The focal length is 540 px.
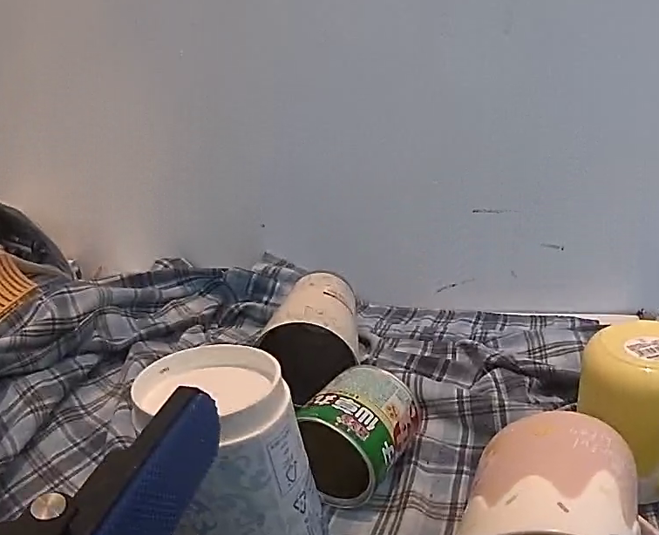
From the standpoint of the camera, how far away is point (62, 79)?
2.188 ft

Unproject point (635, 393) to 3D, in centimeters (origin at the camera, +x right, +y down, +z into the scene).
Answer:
(16.0, 7.1, 24.8)

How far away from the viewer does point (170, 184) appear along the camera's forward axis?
656 millimetres

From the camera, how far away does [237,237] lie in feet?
2.121

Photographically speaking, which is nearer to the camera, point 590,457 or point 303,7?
point 590,457

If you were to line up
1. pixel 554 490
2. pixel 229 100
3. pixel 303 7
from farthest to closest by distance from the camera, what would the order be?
pixel 229 100
pixel 303 7
pixel 554 490

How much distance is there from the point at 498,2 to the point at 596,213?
0.798 ft

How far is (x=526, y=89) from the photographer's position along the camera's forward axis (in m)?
0.491

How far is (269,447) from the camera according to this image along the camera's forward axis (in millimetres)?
183

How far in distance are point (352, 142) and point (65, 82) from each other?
0.438 meters

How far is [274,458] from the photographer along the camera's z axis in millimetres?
185

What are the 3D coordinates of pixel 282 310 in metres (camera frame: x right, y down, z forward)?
(-0.037, 0.033, 0.415)

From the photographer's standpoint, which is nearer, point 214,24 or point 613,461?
point 613,461

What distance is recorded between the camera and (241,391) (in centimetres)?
18.9

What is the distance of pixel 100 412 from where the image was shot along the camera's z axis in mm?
428

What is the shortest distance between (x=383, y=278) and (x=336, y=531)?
353 millimetres

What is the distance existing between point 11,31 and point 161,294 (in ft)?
1.675

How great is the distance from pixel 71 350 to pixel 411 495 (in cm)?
34.9

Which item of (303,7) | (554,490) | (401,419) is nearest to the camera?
(554,490)

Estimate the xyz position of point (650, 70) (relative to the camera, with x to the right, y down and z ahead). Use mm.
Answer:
(316, -200, 441)

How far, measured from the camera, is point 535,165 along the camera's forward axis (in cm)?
51.2

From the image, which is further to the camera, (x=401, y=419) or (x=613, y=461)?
(x=401, y=419)

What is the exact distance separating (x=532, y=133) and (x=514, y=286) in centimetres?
16.7
